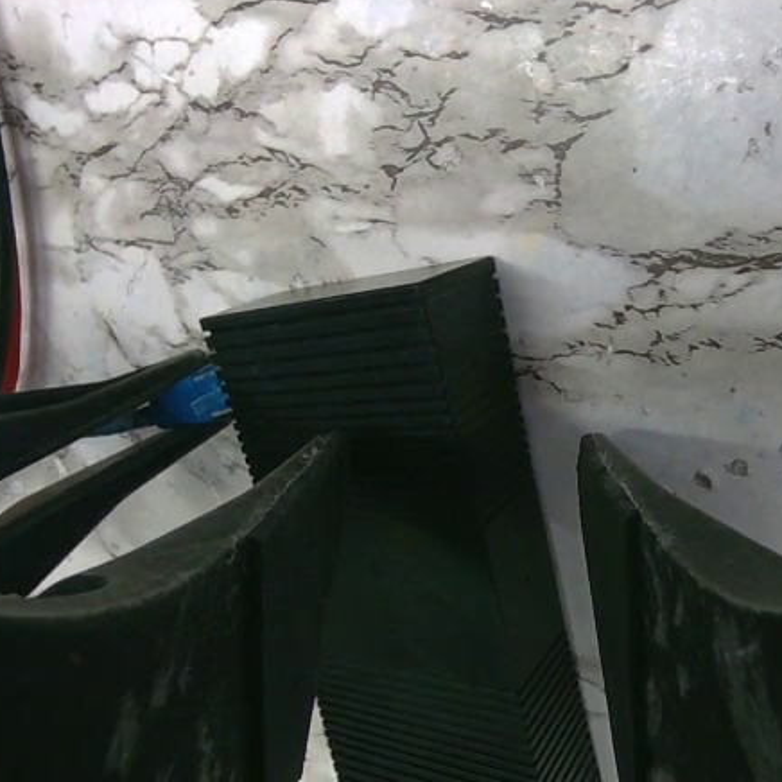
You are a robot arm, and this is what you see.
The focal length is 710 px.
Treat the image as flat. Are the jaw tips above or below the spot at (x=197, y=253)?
below
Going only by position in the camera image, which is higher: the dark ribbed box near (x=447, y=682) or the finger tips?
the finger tips
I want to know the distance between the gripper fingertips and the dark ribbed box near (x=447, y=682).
2.1 inches
